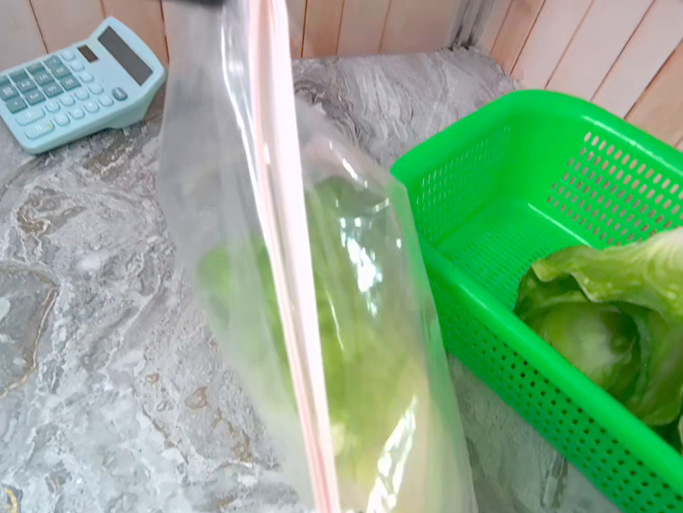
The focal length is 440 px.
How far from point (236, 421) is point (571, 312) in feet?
0.751

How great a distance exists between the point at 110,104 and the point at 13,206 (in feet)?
0.409

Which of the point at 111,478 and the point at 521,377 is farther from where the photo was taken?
the point at 521,377

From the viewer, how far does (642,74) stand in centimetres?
51.3

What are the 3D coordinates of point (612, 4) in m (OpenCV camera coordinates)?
(0.312, -0.266, 0.533)

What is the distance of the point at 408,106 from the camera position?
55.5 centimetres

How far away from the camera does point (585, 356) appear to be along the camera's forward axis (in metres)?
0.284

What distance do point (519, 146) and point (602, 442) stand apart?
25.9 centimetres

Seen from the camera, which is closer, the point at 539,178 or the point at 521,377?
the point at 521,377

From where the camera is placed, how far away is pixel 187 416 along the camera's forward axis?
0.277 m

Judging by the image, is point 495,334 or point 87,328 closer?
point 495,334

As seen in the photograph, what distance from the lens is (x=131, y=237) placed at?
36.2 centimetres

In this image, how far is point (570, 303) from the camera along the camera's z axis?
0.284 m

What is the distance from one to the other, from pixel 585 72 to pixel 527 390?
1.496 feet

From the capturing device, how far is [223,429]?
0.274 meters

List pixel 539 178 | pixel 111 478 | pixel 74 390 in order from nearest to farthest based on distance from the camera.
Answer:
1. pixel 111 478
2. pixel 74 390
3. pixel 539 178

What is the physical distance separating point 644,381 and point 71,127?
0.486 metres

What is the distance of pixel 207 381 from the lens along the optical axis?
29.4cm

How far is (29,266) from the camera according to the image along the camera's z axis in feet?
1.080

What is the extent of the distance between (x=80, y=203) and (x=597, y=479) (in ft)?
1.445

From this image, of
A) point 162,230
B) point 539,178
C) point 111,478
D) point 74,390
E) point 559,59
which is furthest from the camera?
point 559,59

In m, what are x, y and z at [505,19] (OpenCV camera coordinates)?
(0.239, -0.317, 0.675)

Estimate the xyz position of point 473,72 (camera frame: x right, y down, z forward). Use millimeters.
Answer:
(183, -235, 636)
